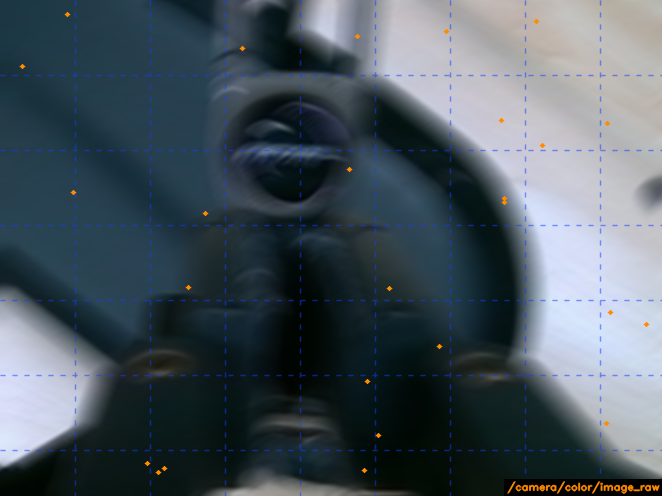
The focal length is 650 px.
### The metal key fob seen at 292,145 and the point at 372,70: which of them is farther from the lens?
The point at 372,70

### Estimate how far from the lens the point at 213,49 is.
~11.4 inches

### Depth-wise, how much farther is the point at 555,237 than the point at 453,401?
~9.2 inches

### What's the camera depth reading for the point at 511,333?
~10.9 inches

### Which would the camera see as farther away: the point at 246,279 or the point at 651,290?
The point at 651,290

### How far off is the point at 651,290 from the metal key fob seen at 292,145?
~10.0 inches

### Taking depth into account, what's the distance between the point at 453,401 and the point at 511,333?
~8.4 inches

